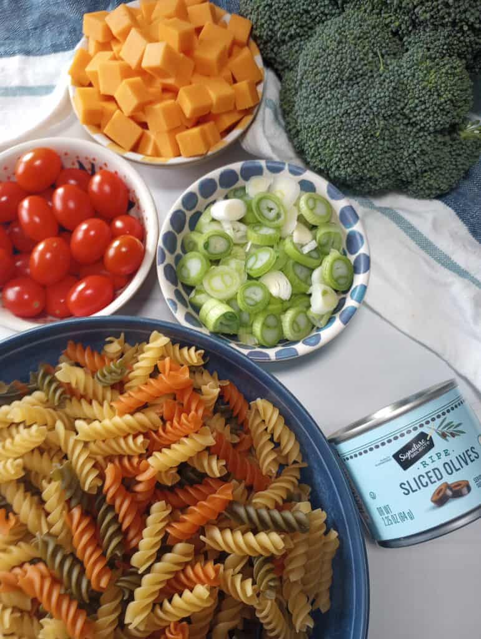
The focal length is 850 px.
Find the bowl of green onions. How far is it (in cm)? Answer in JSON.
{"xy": [264, 259], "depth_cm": 45.7}
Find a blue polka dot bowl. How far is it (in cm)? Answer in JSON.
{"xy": [218, 190], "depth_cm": 47.4}
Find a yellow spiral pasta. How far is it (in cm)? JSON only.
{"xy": [244, 541], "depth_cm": 36.7}
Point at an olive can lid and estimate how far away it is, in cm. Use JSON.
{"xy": [392, 411], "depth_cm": 38.9}
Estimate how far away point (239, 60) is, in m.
0.477
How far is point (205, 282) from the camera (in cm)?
45.5
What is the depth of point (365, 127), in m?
0.459
